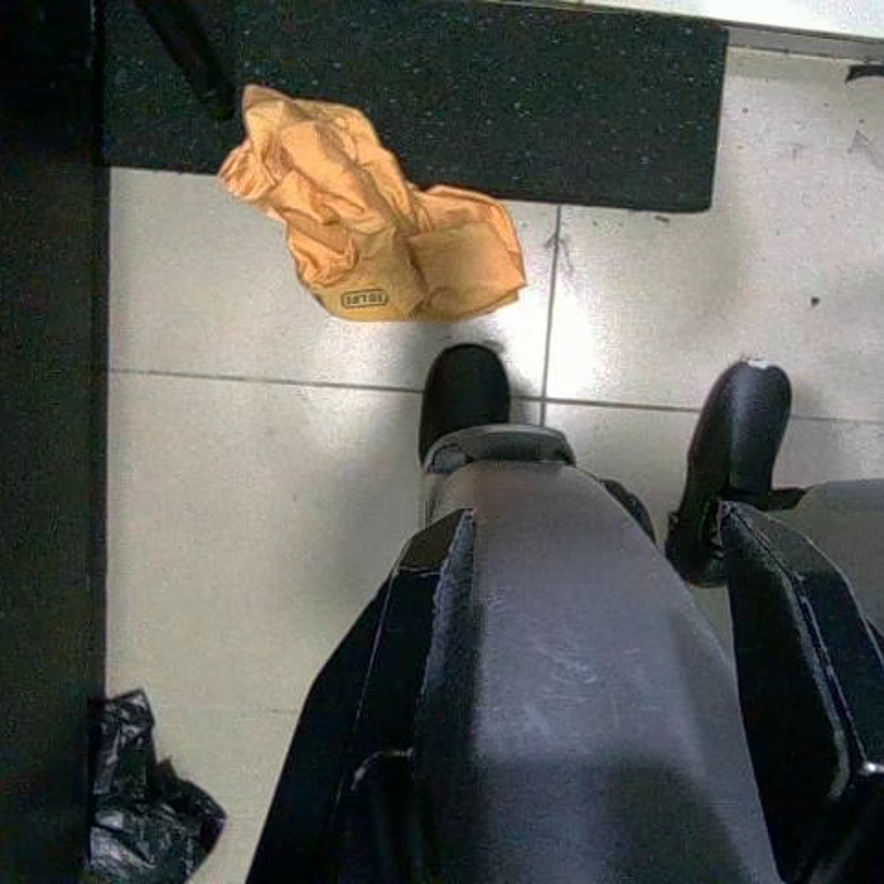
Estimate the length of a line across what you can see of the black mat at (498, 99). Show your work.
True size ≈ 44.7 cm
Edge pixels: (99, 66), (719, 118)
Apparent size = √((719 − 99)² + (118 − 66)²) = 622 px
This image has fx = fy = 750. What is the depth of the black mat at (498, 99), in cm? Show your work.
Depth = focal length × true size ÷ apparent size = 750 × 44.7 ÷ 622 = 53.9 cm
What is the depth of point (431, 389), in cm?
58.8
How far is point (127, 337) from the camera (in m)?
0.572
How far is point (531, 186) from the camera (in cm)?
55.6
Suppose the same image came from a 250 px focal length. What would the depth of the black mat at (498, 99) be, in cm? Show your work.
Depth = focal length × true size ÷ apparent size = 250 × 44.7 ÷ 622 = 18.0 cm
